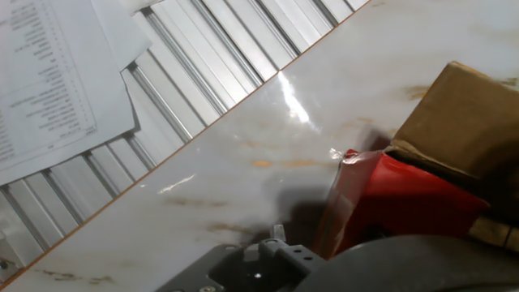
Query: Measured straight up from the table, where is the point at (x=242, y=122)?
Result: 0.0 inches.
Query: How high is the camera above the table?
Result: 13.9 inches.
